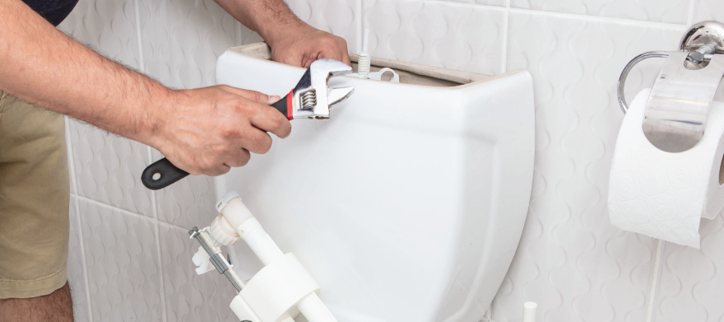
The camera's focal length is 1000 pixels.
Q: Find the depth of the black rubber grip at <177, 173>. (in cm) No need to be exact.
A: 100
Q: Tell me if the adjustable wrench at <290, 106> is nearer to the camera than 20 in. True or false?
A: False.
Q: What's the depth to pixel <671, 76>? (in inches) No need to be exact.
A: 34
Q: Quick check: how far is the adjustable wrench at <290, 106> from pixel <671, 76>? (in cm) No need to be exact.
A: 35
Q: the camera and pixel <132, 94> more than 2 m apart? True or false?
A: False.
